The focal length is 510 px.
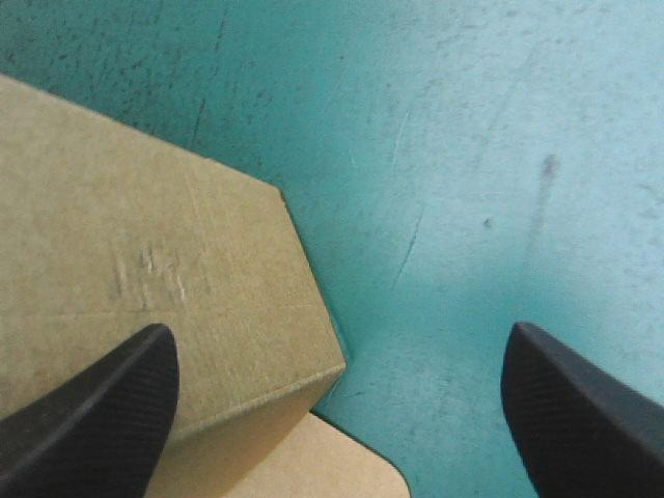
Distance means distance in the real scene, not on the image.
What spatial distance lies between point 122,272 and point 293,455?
0.173 meters

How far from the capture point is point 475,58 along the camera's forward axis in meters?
0.252

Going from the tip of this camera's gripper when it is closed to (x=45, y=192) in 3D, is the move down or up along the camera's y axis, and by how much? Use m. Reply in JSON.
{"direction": "up", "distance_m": 0.040}

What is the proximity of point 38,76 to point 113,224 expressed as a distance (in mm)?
272

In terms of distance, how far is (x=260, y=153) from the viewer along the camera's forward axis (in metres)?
0.290

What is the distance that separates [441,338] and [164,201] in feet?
0.486

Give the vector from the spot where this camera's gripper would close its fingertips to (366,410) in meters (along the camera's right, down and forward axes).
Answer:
(0.017, 0.061, 0.137)

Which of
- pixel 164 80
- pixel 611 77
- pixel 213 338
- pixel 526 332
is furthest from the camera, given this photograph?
pixel 164 80

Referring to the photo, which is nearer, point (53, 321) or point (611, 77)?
point (53, 321)

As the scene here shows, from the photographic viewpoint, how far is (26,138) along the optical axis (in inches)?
5.04

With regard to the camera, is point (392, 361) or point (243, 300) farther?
point (392, 361)

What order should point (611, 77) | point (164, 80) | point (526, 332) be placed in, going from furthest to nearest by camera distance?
point (164, 80) > point (611, 77) > point (526, 332)

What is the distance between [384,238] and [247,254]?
0.082 meters

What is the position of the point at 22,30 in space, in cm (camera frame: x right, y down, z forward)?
(-21.6, -13.6, 36.1)

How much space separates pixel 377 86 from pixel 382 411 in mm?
166

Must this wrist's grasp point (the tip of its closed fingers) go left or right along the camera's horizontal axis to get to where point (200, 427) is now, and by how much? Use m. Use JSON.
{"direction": "left", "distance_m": 0.036}

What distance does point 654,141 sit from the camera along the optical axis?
0.734ft

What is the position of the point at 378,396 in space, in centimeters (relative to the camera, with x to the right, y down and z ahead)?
(2.4, 8.6, 25.8)

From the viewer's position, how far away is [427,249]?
25.4 cm

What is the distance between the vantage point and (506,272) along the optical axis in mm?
240

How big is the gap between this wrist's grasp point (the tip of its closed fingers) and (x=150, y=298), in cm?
5.6

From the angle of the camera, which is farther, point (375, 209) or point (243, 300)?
point (375, 209)

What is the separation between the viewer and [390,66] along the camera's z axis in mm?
267

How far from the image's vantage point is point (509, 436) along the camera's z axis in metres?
0.236

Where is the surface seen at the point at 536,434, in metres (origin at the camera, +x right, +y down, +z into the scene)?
(0.041, 0.042, 0.104)

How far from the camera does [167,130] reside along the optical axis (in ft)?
1.030

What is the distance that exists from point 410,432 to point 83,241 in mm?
185
